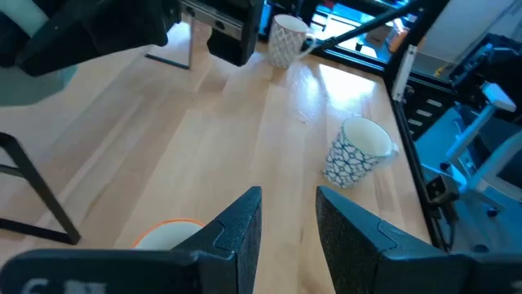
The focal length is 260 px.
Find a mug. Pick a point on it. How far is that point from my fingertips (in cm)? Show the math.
Where the fingertips would meet: pixel (287, 196), depth ≈ 11.0 cm
Mug: pixel (289, 29), depth ≈ 59.7 cm
Ahead = object depth - fingertip depth = 59.7 - 11.0 = 48.7 cm
Right of the fingertips ≈ 4.9 cm
Down from the fingertips ≈ -29.1 cm
Straight-line distance = sqrt(ahead^2 + right^2 + down^2) = sqrt(48.7^2 + 4.9^2 + (-29.1)^2) = 56.9 cm
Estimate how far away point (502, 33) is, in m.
2.77
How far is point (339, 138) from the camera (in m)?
0.42
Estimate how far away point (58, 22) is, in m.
0.14
